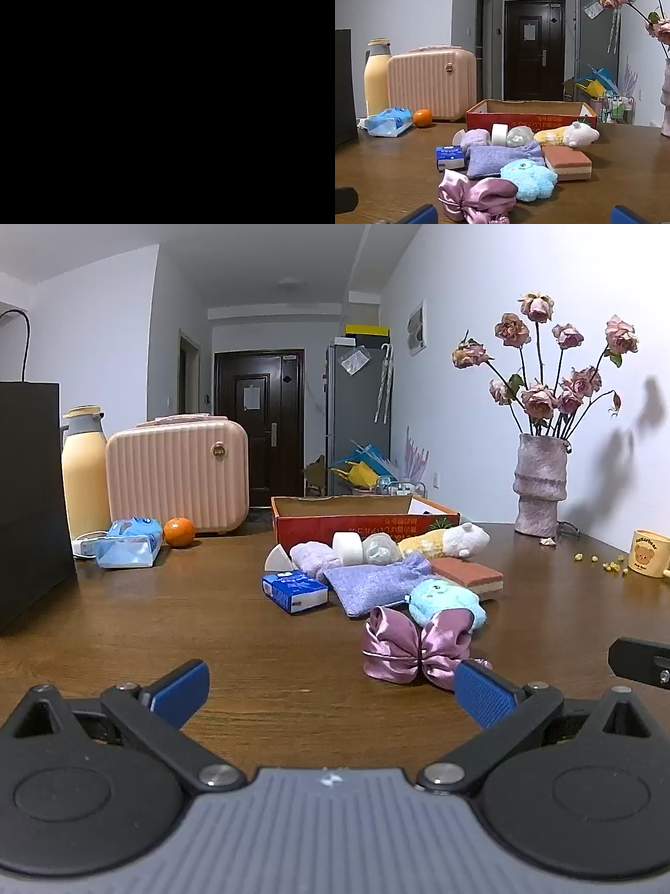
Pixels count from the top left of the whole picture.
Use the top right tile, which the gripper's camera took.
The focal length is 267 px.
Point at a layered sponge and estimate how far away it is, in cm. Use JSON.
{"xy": [569, 164], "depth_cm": 44.4}
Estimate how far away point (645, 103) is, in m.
1.87
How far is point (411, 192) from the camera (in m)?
0.40
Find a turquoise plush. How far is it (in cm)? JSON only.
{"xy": [530, 178], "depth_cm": 39.6}
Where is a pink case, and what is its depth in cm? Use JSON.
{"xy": [433, 83], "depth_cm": 82.1}
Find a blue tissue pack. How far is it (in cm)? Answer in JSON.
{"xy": [450, 157], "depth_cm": 48.8}
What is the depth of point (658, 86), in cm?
156.6
